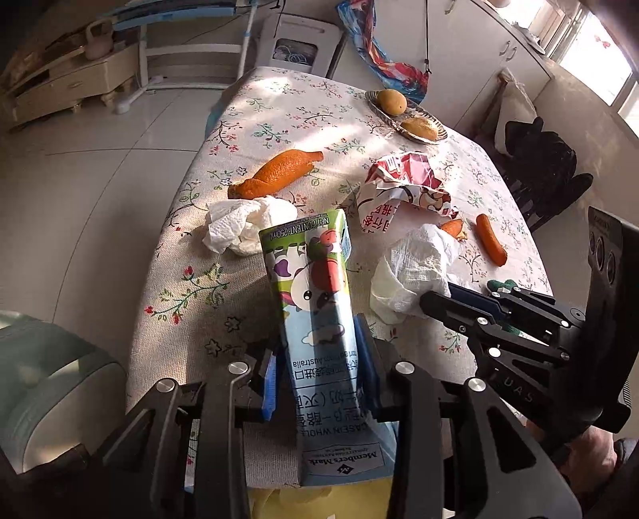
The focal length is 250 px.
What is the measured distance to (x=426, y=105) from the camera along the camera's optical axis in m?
1.05

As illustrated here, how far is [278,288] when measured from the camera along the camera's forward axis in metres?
0.09

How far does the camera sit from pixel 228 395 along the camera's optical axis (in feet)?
0.20

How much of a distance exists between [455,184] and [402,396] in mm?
309

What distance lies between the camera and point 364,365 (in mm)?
82

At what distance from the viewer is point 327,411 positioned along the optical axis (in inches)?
2.86

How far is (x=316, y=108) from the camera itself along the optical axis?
271 mm

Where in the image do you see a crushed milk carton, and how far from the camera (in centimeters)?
(316, 304), 8.8 centimeters

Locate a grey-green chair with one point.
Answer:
(52, 383)

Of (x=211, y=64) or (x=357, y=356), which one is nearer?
(x=357, y=356)

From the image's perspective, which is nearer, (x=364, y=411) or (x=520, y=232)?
(x=364, y=411)

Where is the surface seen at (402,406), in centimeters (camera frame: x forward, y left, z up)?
(6.2, -2.6, -4.5)

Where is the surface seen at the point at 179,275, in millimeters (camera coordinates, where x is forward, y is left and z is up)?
(129, 81, -10)

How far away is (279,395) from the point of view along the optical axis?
115 mm

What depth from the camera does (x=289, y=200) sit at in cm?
18.4

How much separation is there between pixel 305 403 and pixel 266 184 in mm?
133

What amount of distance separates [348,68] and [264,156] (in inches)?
43.07

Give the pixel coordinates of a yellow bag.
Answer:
(320, 503)

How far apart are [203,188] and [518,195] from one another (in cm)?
141.0

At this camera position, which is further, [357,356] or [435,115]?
[435,115]
